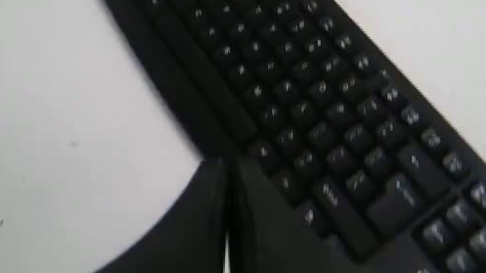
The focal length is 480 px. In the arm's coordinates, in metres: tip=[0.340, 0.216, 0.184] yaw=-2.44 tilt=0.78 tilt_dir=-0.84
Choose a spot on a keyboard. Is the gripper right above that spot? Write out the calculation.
Keyboard: pixel (263, 68)
Where the gripper would land: (223, 267)
Gap right in the image ~ 0.027 m
Gap up in the image ~ 0.129 m
Image right, in the arm's axes = (cos(yaw), sin(yaw)) = (cos(-2.44), sin(-2.44)) = (-0.764, -0.645)
Image up, in the arm's axes = (-sin(yaw), cos(yaw)) = (0.645, -0.764)
Move = gap right * image right + gap up * image up = 0.027 * (-0.764, -0.645) + 0.129 * (0.645, -0.764) = (0.063, -0.116) m
Goal = tip + move = (0.340, 0.216) + (0.063, -0.116) = (0.403, 0.100) m
Distance to move = sqrt(0.063**2 + (-0.116)**2) = 0.132 m
Lined up (within 0.02 m)? 0.132 >= 0.02, so no
